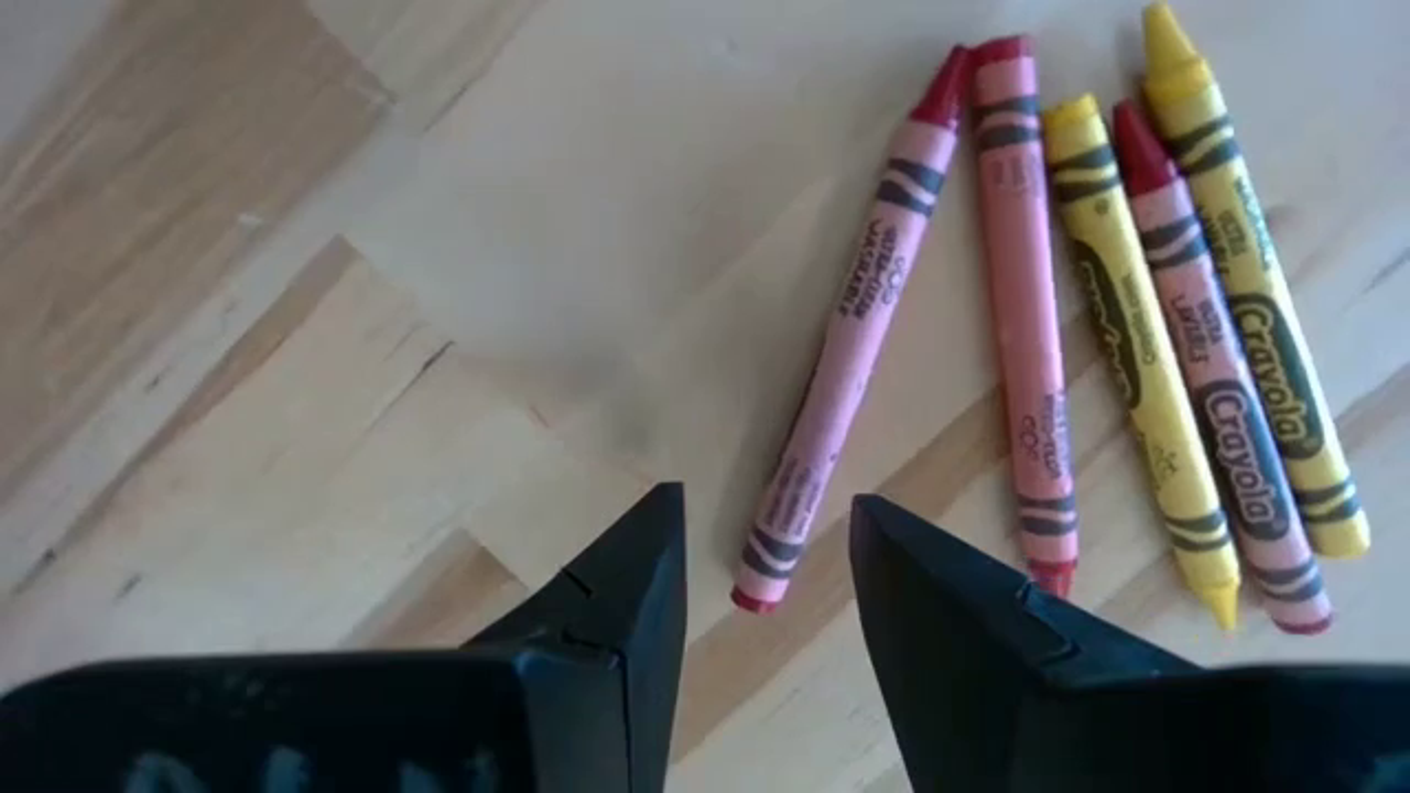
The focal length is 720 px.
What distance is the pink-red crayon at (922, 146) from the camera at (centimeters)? About 10cm.
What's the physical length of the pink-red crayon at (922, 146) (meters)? About 0.09m.
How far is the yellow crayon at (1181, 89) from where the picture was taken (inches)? About 4in.
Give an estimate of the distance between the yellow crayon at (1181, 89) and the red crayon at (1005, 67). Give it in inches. About 1in.
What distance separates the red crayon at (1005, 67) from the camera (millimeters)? About 100mm.
